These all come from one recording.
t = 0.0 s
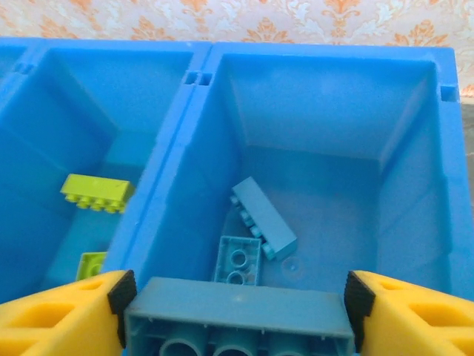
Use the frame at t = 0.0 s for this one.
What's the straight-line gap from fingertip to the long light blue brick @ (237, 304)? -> approx. 1.2 centimetres
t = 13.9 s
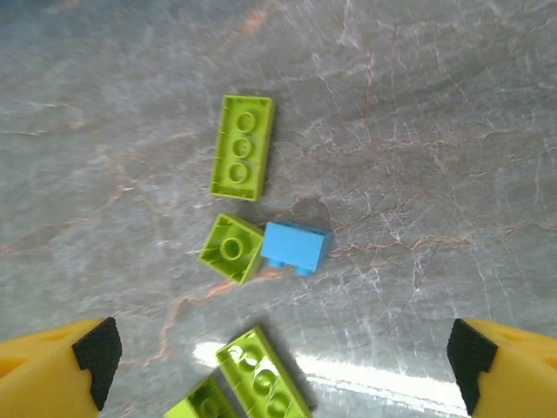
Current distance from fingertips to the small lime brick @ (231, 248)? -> approx. 12.0 centimetres
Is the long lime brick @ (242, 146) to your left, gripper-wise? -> yep
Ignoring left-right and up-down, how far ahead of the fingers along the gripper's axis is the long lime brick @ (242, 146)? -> approx. 14.3 centimetres
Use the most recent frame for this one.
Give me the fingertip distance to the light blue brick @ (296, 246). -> approx. 8.9 centimetres
